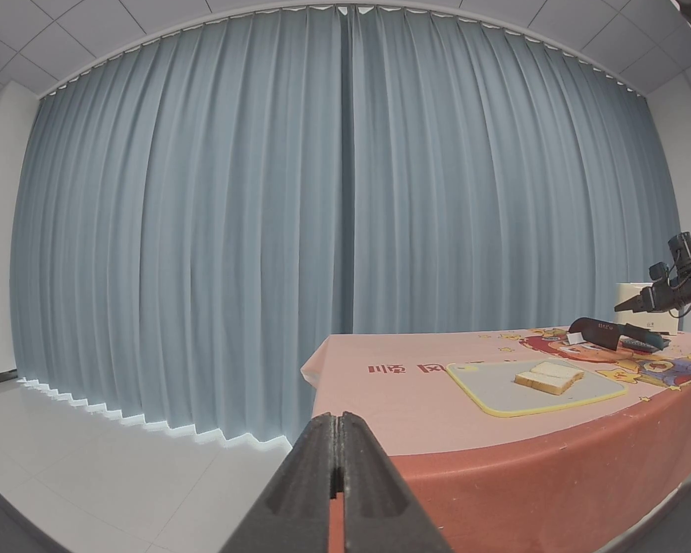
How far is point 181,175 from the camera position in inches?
49.48

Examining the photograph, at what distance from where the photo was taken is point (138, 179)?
1.231m

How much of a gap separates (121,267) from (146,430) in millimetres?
1019

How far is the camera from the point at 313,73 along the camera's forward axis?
1.281 meters

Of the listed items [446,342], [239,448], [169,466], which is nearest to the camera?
[446,342]

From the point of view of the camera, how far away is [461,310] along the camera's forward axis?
129.0 centimetres

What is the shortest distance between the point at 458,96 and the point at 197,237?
171.8 cm

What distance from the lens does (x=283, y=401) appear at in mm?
1260

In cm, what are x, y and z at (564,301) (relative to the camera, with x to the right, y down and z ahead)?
(133.8, 14.1, 130.3)

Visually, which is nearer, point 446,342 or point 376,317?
point 446,342

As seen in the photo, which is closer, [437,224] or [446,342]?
[446,342]

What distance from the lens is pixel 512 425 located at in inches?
8.99

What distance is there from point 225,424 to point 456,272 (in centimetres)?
152.8

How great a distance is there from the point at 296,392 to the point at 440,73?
2.058 m

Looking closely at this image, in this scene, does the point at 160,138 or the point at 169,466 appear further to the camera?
the point at 160,138

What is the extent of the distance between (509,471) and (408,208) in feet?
4.201

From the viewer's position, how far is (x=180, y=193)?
125.5 cm

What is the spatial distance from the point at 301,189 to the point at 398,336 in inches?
34.29

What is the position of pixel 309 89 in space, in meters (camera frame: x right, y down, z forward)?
(-0.189, -1.071, 1.276)

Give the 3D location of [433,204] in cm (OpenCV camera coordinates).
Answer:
(45.4, -36.8, 127.4)

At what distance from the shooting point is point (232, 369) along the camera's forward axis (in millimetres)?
1265

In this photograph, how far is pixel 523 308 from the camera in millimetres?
1301

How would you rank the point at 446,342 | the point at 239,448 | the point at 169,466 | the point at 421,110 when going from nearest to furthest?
the point at 446,342, the point at 169,466, the point at 239,448, the point at 421,110
